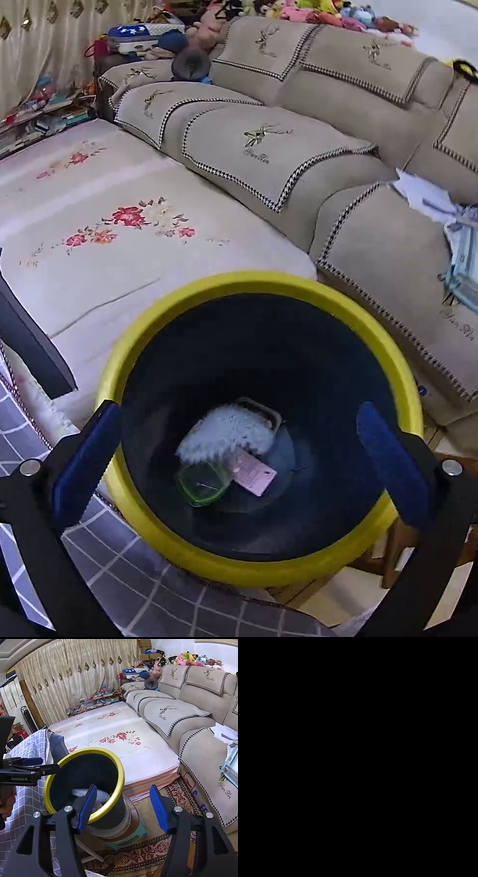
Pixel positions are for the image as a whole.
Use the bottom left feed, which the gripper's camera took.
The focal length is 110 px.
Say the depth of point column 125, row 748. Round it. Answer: About 105 cm.
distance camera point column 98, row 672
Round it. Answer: Somewhere near 201 cm.
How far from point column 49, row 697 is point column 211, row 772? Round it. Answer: Straight line: 311 cm.
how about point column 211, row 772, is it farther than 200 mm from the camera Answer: Yes
